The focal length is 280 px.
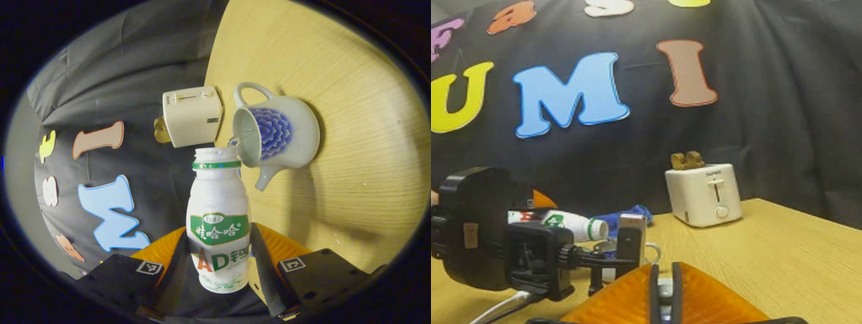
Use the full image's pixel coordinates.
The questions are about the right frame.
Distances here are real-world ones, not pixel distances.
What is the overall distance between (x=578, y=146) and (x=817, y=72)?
2.485ft

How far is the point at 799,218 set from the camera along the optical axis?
47.6 centimetres

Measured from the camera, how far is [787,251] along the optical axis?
336 millimetres

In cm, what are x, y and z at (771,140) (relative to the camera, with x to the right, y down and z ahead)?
(38.3, -7.5, 74.6)

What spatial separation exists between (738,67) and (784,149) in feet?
1.100

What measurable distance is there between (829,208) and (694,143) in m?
0.464

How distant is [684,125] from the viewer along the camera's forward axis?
31.39 inches

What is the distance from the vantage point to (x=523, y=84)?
0.797 meters

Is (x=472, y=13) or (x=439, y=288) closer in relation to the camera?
(x=439, y=288)

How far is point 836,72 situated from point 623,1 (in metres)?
0.781

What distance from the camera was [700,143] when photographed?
801 mm

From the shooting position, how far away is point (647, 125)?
2.596ft

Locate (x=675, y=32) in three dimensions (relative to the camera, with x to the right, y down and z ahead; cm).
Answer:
(9.7, -50.1, 80.9)

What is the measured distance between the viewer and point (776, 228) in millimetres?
454

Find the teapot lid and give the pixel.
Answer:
(663,291)

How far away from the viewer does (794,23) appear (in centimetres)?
64.1

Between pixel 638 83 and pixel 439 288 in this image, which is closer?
pixel 439 288

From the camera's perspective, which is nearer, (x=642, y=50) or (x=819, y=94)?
(x=819, y=94)

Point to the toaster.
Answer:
(703, 193)
